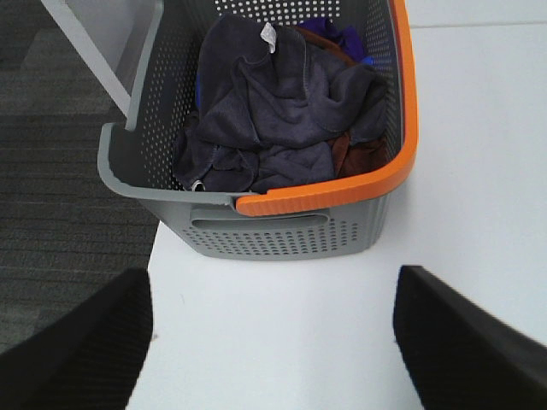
Input: what depth is the dark charcoal-grey towel @ column 273, row 112 at
In inches, please. Spell it out.
Output: Twenty inches
Input: What distance separates pixel column 209, row 262 from the camera (inches)? Spell it out.
Output: Twenty inches
Input: Let me know the depth of pixel column 336, row 231. In inches, please. Spell it out.
Output: Sixteen inches
Input: Is pixel column 77, row 273 more in the foreground than pixel column 255, row 168? (yes/no)
Output: No
Input: between pixel column 219, row 304 and pixel column 267, row 20 which is further from camera
Output: Pixel column 267, row 20
Input: Let me know the depth of pixel column 378, row 161. In inches, please. Spell it out.
Output: Eighteen inches
Input: Could you tell me how far apart the dark charcoal-grey towel @ column 273, row 112 and pixel column 255, row 168 really are (inches)? Spell it out.
Output: Three inches
